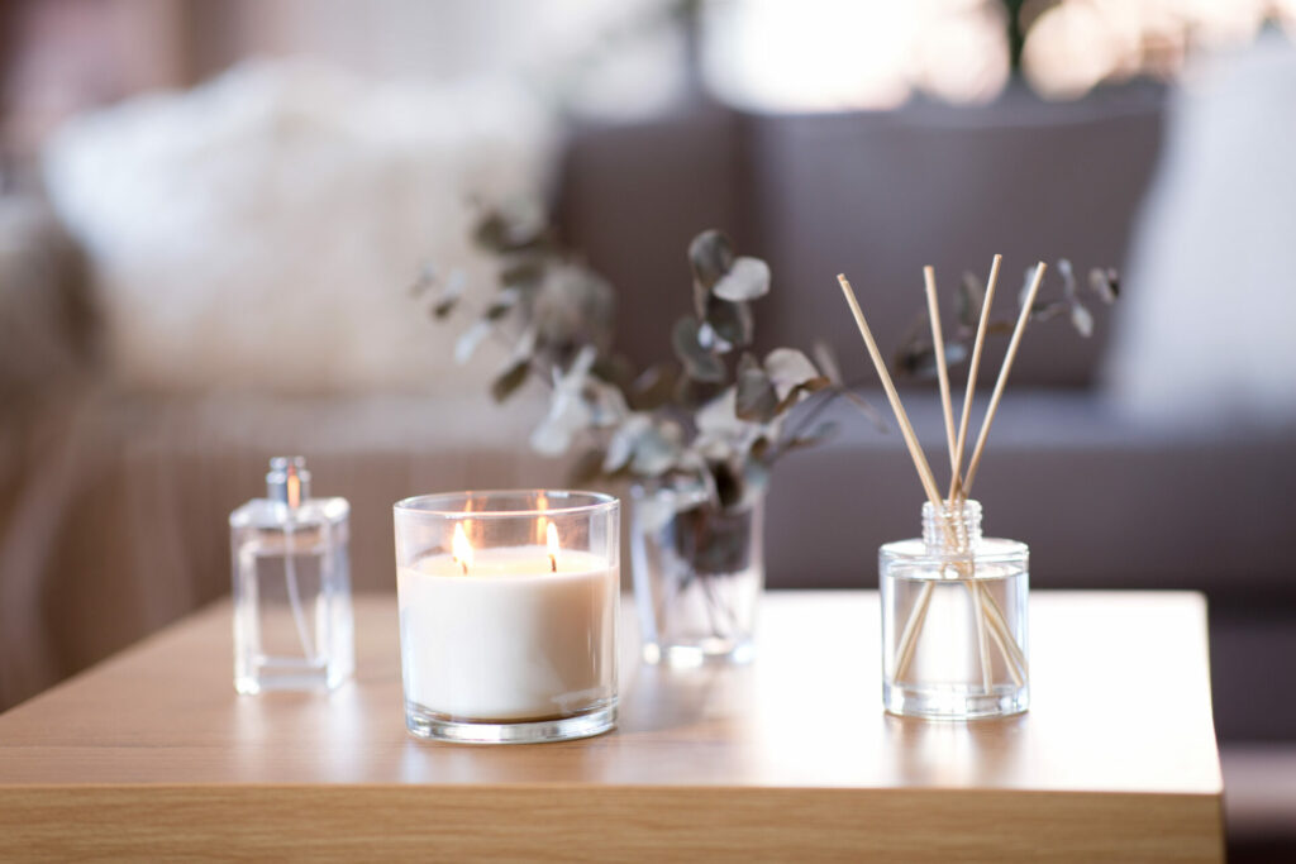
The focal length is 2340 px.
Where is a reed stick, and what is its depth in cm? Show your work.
Position in the image: (954, 464)
Opposite edges: (927, 270), (989, 690)
Apparent size = sqrt((989 - 927)^2 + (690 - 270)^2) = 425 px
True size: about 18.7 cm
Depth = focal length * true size / apparent size = 2340 * 18.7 / 425 = 103.0 cm
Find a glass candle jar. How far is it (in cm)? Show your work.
Position in the image: (508, 615)
Opposite edges: (505, 493), (510, 740)
Apparent size = sqrt((510 - 505)^2 + (740 - 493)^2) = 247 px
True size: about 10.4 cm
Depth = focal length * true size / apparent size = 2340 * 10.4 / 247 = 98.5 cm
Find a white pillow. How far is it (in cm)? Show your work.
Position in the image: (289, 224)
Opposite edges: (91, 256), (542, 185)
Apparent size = sqrt((542 - 91)^2 + (256 - 185)^2) = 457 px
True size: about 41.4 cm
Depth = focal length * true size / apparent size = 2340 * 41.4 / 457 = 212.0 cm
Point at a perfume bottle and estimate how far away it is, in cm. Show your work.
Position in the image: (291, 586)
Opposite edges: (291, 456), (291, 690)
Apparent size = 690 - 456 = 234 px
True size: about 11.3 cm
Depth = focal length * true size / apparent size = 2340 * 11.3 / 234 = 113.0 cm
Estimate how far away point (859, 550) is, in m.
1.822
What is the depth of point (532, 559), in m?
0.988
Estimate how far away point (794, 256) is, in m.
2.277
